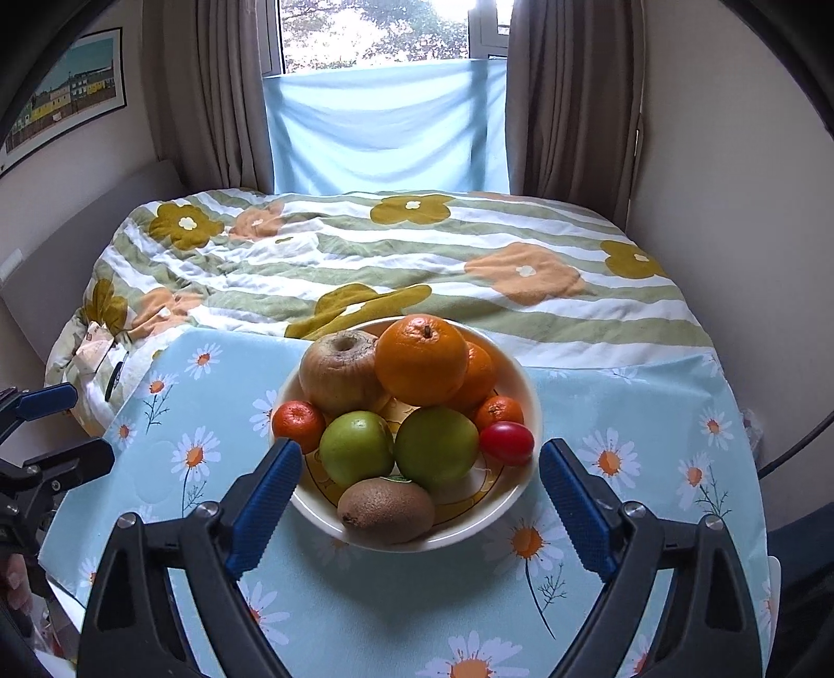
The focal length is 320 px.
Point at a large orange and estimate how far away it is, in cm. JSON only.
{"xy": [421, 361], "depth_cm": 18.2}
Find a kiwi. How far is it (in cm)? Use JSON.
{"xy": [386, 511], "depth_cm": 15.6}
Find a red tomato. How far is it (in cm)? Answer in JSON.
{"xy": [508, 441], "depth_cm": 18.6}
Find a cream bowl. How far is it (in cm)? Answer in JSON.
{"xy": [473, 502], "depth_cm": 20.0}
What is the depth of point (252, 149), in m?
1.12
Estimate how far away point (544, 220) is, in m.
0.91
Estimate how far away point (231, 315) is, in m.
0.69
